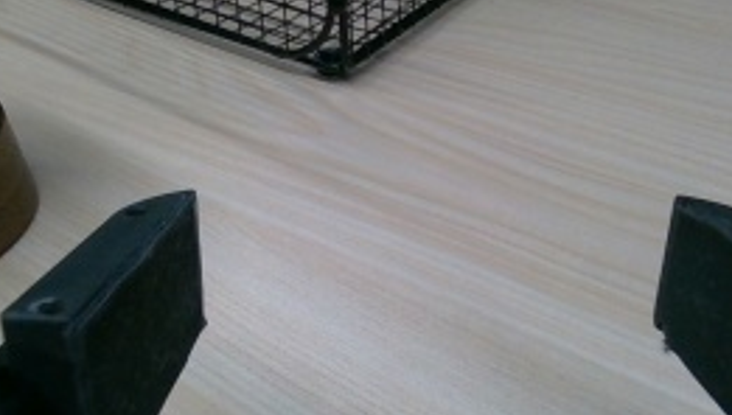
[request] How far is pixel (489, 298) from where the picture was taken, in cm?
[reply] approximately 17.3 cm
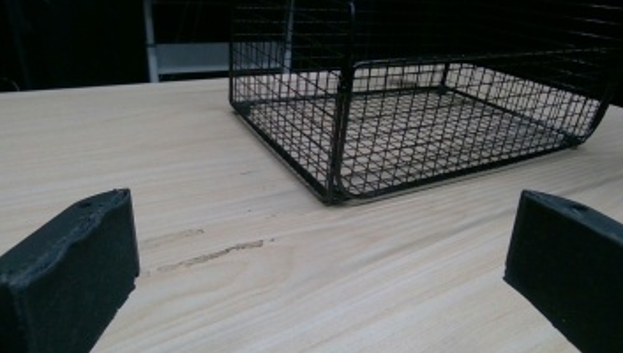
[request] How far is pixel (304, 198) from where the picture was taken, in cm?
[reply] approximately 27.1 cm
